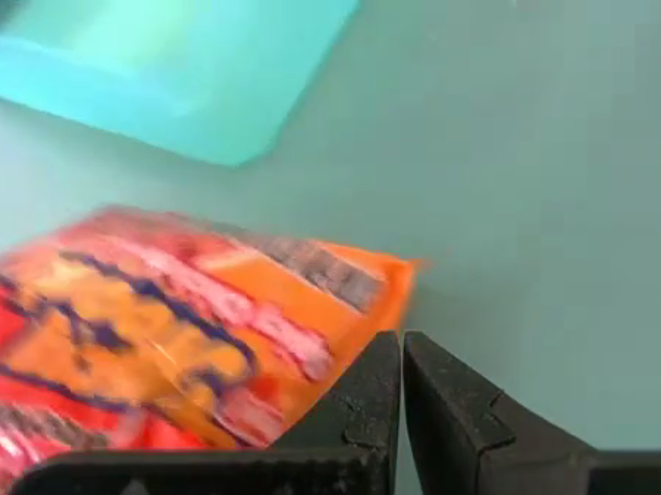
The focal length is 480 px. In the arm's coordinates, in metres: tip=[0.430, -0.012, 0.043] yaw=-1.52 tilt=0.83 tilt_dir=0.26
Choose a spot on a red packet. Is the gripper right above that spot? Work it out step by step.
Red packet: pixel (163, 345)
Going straight down, the gripper lands at: (423, 395)
Gap right in the image ≈ -0.062 m
Gap up in the image ≈ 0.005 m
Image right, in the arm's axes = (cos(yaw), sin(yaw)) = (cos(-1.52), sin(-1.52)) = (0.051, -0.999)
Image up, in the arm's axes = (-sin(yaw), cos(yaw)) = (0.999, 0.051)
Move = gap right × image right + gap up × image up = -0.062 × (0.051, -0.999) + 0.005 × (0.999, 0.051) = (0.002, 0.062) m
New position = tip + move = (0.430, -0.012) + (0.002, 0.062) = (0.432, 0.050) m
Distance to move = √(0.002² + 0.062²) = 0.062 m
Lined up (within 0.02 m)? 0.062 ≥ 0.02, so no
